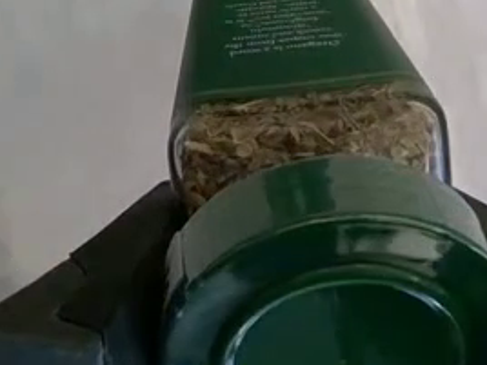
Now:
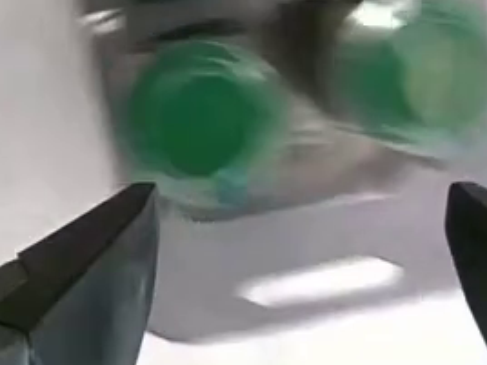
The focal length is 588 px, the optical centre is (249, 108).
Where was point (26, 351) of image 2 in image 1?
on the gripper
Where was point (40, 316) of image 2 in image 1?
on the gripper
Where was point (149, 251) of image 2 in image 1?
on the gripper
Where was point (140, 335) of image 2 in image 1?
on the gripper
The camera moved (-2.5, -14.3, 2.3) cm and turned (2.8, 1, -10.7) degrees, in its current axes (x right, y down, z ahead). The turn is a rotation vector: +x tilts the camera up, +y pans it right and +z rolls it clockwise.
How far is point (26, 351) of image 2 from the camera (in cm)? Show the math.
Same point in image 1: it moves with the camera, so can't triangulate
Estimated depth ≈ 5.7 cm
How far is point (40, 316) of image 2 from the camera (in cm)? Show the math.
Same point in image 1: it moves with the camera, so can't triangulate
Estimated depth ≈ 6.0 cm
